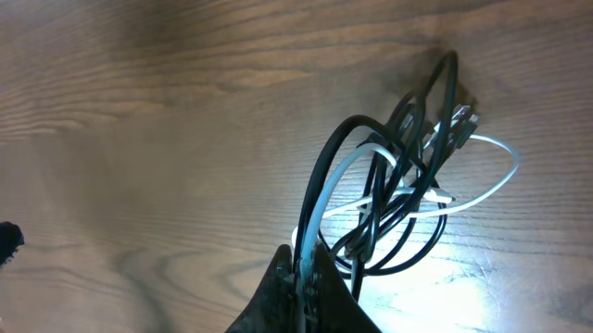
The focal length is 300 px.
The estimated depth of the point at (421, 246) from the camera is 0.263m.
Seen from the camera, of the point at (490, 294) and the point at (197, 265) the further one is the point at (197, 265).
Between the point at (257, 122) and the point at (484, 96), the one more in the foreground is the point at (484, 96).
